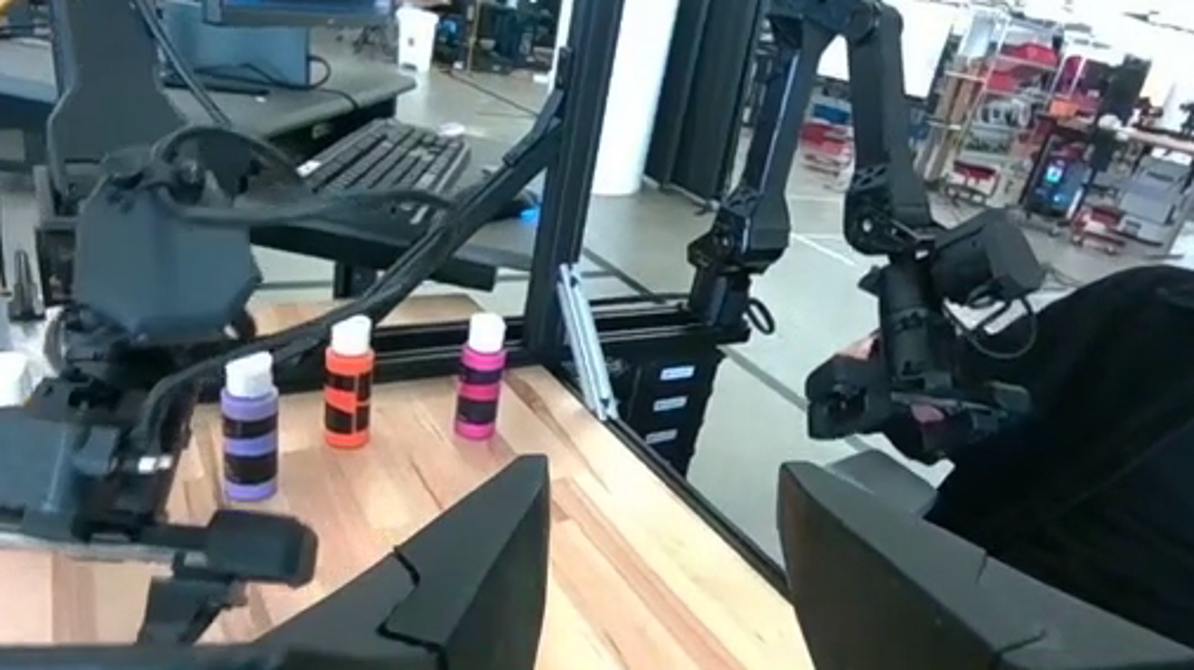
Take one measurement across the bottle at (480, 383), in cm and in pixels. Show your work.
Actual size ≈ 10.1 cm
Opposite edges: (473, 437), (490, 315)
Size in pixels = sqrt((490 - 473)^2 + (437 - 315)^2) = 123 px
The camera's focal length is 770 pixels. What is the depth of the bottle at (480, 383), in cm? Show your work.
Distance from the camera = focal length * actual size / size in pixels = 770 * 10.1 / 123 = 63.2 cm
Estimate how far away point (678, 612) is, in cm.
48.5
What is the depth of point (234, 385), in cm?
47.2
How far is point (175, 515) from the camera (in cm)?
47.9
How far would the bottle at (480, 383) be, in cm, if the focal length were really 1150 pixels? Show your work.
Distance from the camera = focal length * actual size / size in pixels = 1150 * 10.1 / 123 = 94.4 cm
